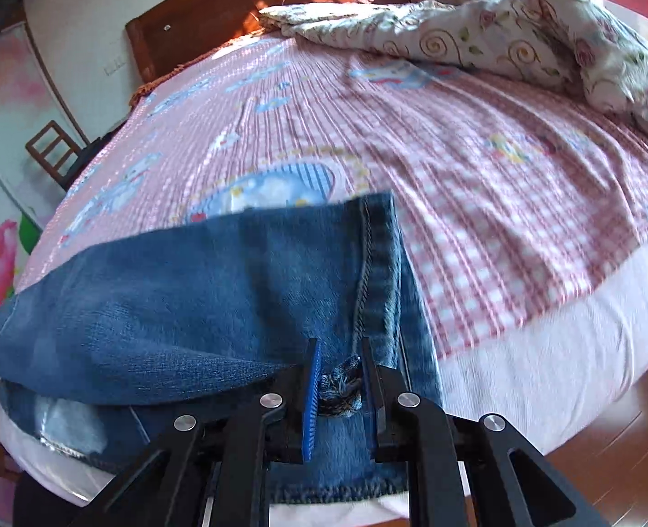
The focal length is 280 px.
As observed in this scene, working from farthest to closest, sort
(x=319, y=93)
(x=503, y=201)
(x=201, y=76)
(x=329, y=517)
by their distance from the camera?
(x=201, y=76)
(x=319, y=93)
(x=503, y=201)
(x=329, y=517)

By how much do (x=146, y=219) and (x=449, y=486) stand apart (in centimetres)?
35.0

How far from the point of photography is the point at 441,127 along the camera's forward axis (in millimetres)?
225

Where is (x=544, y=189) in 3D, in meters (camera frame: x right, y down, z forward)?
(0.160, -0.058, 0.155)

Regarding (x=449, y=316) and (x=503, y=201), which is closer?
(x=449, y=316)

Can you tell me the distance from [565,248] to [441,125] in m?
0.16

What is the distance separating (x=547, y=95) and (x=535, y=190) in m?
0.22

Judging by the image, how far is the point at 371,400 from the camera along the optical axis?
0.07 m

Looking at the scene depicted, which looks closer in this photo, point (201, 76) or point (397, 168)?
point (397, 168)

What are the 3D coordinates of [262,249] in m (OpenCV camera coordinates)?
(-0.039, -0.009, 0.179)

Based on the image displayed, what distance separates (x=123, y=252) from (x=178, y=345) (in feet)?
0.49

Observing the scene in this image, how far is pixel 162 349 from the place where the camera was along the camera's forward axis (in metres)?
0.15

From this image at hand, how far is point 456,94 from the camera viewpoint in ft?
0.86

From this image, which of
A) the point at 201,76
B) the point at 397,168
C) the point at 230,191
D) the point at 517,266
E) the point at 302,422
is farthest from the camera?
the point at 201,76

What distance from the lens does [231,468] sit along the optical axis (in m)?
0.05

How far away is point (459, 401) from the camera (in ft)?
0.35

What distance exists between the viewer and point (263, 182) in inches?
9.62

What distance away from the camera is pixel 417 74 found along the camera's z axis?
1.059 feet

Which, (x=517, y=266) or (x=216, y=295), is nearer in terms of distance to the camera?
(x=517, y=266)

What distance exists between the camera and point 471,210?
0.16m

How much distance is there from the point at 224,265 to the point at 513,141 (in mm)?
259

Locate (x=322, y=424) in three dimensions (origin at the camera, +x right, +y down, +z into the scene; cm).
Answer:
(-0.2, 7.3, 11.4)
